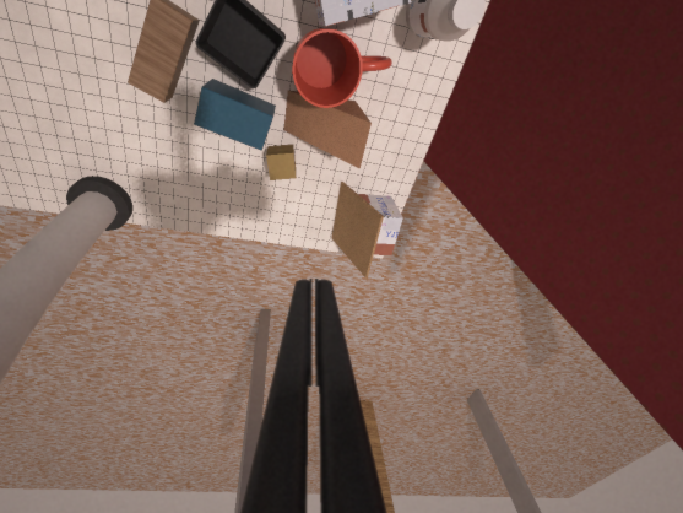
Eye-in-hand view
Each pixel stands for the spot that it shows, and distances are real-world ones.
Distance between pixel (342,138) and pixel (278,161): 106 mm
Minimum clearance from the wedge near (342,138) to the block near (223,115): 14 mm
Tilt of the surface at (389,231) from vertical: 90°
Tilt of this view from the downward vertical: 39°
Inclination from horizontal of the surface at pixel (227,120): 0°
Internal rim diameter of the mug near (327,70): 69 mm
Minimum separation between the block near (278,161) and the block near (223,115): 15 mm
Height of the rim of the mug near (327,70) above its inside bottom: 93 mm
